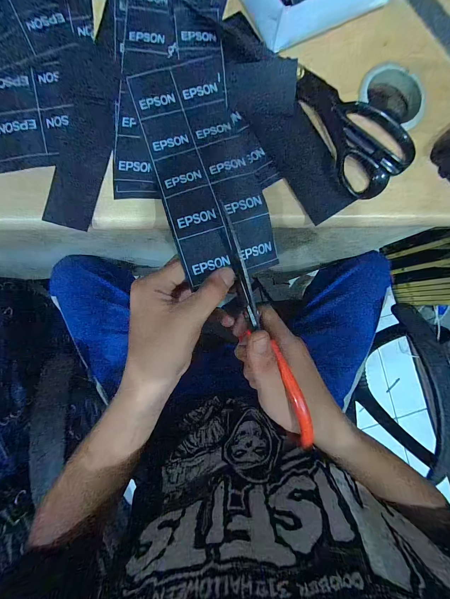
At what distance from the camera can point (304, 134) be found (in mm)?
242

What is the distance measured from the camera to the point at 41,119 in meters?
0.22

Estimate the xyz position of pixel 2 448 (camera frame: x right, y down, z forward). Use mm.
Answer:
(-469, 315, 548)

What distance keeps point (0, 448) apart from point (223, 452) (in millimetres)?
562

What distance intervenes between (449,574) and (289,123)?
1.191 feet

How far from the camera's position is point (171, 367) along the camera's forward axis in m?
0.20

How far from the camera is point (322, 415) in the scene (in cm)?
21.0

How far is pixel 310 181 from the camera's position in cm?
24.2

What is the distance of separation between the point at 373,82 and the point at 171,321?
11.63 inches

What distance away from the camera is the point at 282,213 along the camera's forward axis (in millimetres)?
242

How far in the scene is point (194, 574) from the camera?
0.538 ft

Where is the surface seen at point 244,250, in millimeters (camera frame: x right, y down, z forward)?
(17, -41, 219)

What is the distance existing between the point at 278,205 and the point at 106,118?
170 millimetres

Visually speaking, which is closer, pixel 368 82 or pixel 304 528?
pixel 304 528

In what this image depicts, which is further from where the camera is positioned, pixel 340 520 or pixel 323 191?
pixel 323 191

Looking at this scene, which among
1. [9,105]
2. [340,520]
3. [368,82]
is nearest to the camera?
[340,520]

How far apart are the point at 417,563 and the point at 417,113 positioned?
36.8 centimetres

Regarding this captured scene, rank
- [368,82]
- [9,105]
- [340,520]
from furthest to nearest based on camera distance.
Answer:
[368,82]
[9,105]
[340,520]

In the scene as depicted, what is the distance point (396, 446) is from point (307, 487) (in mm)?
382

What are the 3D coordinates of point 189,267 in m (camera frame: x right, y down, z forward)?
(-0.029, -0.026, 0.214)

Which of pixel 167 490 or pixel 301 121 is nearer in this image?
pixel 301 121

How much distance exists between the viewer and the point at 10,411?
57.6 cm

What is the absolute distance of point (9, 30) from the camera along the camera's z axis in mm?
222
